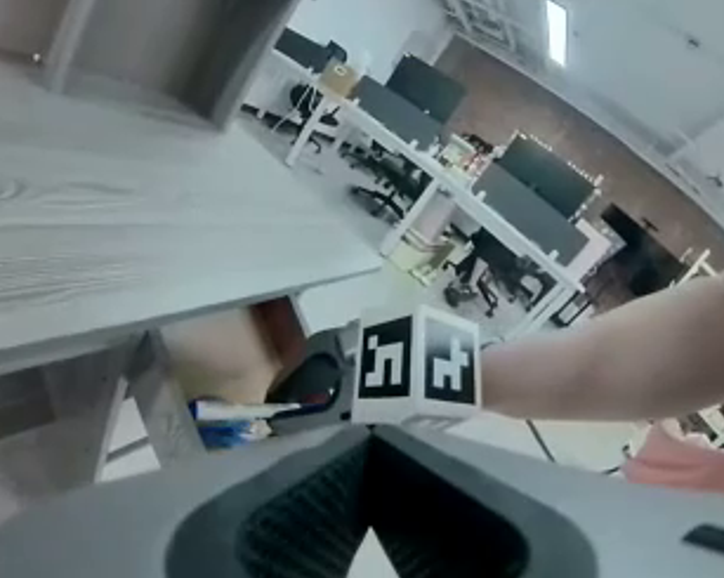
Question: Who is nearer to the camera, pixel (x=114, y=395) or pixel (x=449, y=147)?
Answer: pixel (x=114, y=395)

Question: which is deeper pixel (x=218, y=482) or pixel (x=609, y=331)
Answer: pixel (x=609, y=331)

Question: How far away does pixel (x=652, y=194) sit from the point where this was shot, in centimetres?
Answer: 366.6 cm

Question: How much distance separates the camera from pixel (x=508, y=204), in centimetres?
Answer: 210.1 cm

